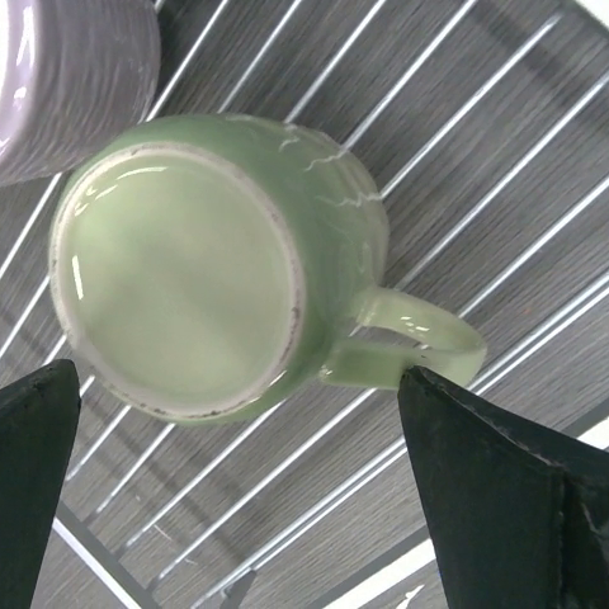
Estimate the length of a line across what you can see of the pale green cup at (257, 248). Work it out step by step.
Actual size ~ 7.4 cm
Edges: (238, 114), (280, 399)
Size in the image = sqrt((280 - 238)**2 + (399 - 114)**2) = 288 px
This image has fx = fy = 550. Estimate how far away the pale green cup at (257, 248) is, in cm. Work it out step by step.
Distance = focal length * actual size / size in the image = 550 * 7.4 / 288 = 14.1 cm
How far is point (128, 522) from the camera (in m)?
0.346
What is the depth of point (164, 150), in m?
0.127
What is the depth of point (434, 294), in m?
0.243
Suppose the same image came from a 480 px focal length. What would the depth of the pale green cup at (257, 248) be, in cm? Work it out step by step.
Distance = focal length * actual size / size in the image = 480 * 7.4 / 288 = 12.3 cm
